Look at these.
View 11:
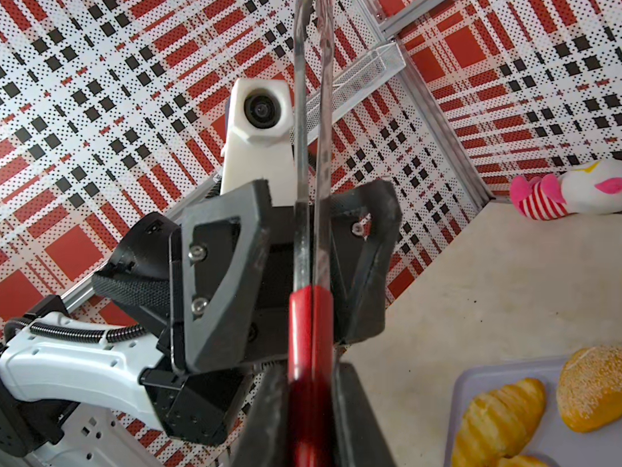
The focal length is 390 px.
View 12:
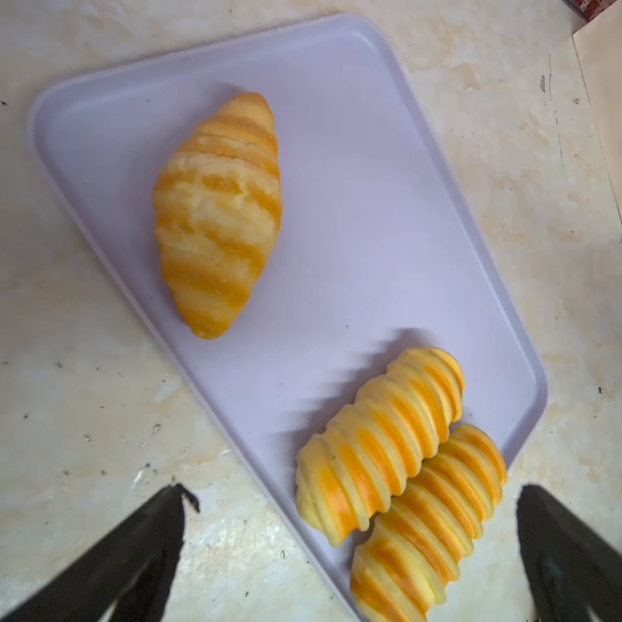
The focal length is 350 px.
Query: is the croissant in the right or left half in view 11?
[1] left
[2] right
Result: [2]
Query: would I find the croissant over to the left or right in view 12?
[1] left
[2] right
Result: [1]
